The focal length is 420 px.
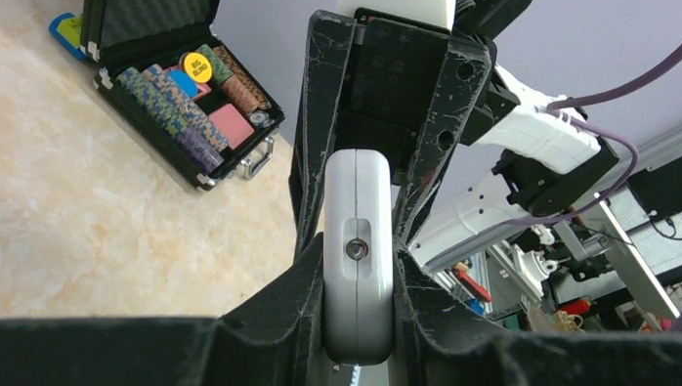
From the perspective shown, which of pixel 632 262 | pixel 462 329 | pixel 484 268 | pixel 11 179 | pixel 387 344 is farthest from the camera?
pixel 484 268

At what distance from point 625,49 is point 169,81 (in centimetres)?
74.9

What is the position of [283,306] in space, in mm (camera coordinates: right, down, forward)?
(-11, 23, 85)

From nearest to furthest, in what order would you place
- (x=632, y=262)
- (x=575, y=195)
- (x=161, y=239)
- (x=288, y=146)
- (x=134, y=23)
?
(x=575, y=195) < (x=161, y=239) < (x=134, y=23) < (x=288, y=146) < (x=632, y=262)

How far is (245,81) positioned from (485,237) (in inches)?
22.30

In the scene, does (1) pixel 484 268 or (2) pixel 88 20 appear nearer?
(2) pixel 88 20

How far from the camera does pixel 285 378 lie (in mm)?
65

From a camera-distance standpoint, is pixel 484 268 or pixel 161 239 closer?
pixel 161 239

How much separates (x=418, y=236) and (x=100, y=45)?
490 millimetres

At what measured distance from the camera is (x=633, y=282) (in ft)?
3.299

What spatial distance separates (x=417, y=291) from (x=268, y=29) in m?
0.791

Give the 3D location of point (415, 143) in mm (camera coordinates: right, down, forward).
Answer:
(39, -26, 219)

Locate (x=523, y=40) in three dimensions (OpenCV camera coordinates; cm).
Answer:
(32.3, -27.0, 73.0)

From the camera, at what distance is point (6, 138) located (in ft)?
1.483

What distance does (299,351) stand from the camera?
7.6 centimetres

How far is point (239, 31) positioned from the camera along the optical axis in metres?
0.812

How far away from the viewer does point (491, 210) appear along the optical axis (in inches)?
21.54

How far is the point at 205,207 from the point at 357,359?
1.794ft

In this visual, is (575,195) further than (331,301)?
Yes

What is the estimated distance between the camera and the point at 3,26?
1.705ft

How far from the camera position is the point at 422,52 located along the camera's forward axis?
0.664 ft

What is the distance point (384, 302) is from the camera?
9.9cm

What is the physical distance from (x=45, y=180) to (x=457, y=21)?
0.448 meters
